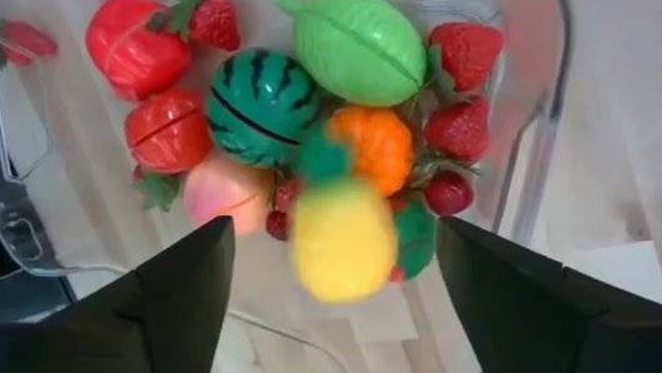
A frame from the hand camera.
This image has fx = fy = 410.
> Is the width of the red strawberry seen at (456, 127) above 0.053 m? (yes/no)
no
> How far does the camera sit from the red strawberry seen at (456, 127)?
roughly 0.191 m
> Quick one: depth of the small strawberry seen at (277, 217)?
roughly 0.244 m
